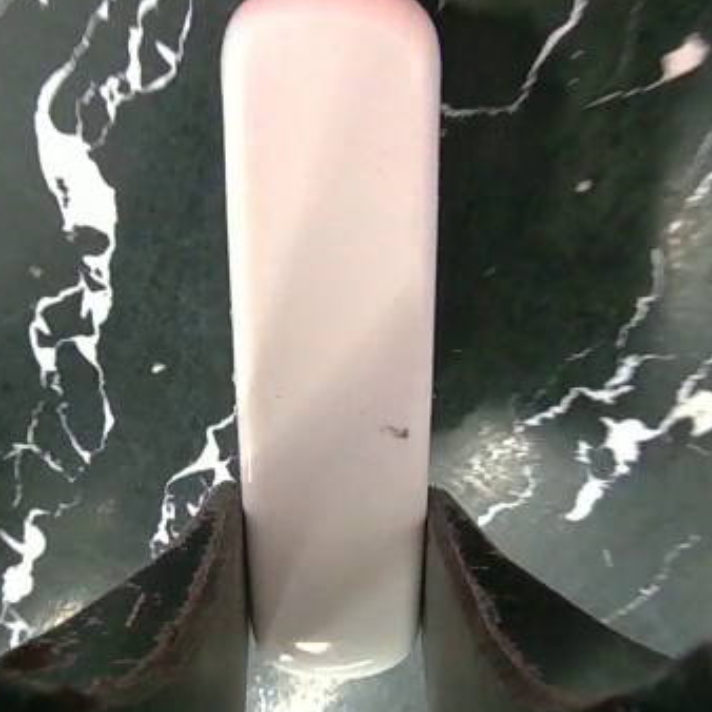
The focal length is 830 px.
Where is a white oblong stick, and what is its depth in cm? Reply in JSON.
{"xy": [331, 66], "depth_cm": 11.3}
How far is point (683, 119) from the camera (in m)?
0.143
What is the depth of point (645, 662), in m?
0.073
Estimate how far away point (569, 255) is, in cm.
15.6
